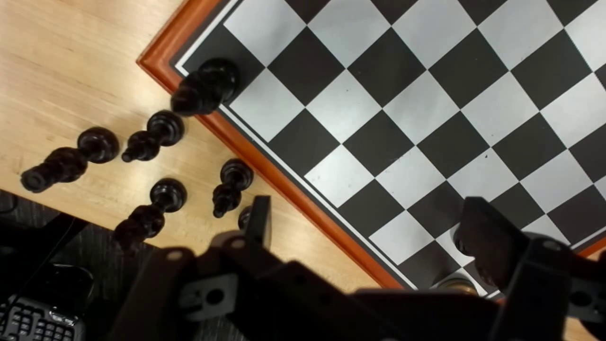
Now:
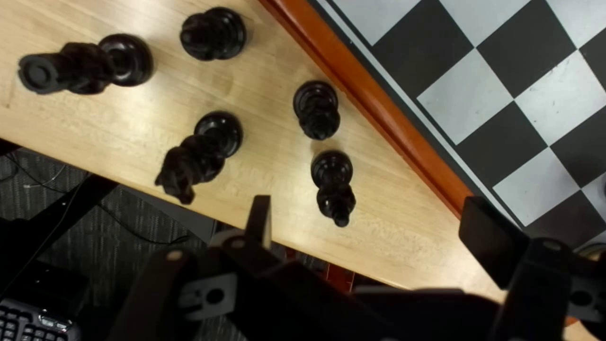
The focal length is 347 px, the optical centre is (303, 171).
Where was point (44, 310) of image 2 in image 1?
[54, 307]
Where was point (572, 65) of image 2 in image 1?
[413, 156]
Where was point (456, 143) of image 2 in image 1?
[337, 206]
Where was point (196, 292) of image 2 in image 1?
on the gripper
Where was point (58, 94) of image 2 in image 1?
hidden
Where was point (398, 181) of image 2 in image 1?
[306, 228]
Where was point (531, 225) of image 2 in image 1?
[402, 264]
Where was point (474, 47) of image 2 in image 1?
[341, 143]
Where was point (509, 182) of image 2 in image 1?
[380, 233]
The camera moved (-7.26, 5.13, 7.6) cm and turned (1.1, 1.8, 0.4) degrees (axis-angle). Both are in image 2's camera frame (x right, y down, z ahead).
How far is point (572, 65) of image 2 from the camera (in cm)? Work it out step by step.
Same point in image 1: (413, 156)
Lens distortion: small
Corrected for the turn = (413, 156) rotated by (-1.1, -1.8, -0.4) degrees = (401, 162)
Shift in x = 401 - 572 = -171 px
Pixels from centre = 401 - 303 = 98 px
Depth = (focal length · move right - pixels from centre · move ahead) / shift = (347 · (-7.26) - 98 · 7.6) / (-171) = (-2519.22 - 744.8) / (-171) = -3264.02 / (-171) = 19.1 cm
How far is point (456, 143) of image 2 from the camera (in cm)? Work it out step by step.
Same point in image 1: (337, 206)
Lens distortion: small
Corrected for the turn = (337, 206) rotated by (-1.1, -1.8, -0.4) degrees = (326, 212)
Shift in x = 326 - 456 = -130 px
Pixels from centre = 326 - 303 = 23 px
Depth = (focal length · move right - pixels from centre · move ahead) / shift = (347 · (-7.26) - 23 · 7.6) / (-130) = (-2519.22 - 174.8) / (-130) = -2694.02 / (-130) = 20.7 cm
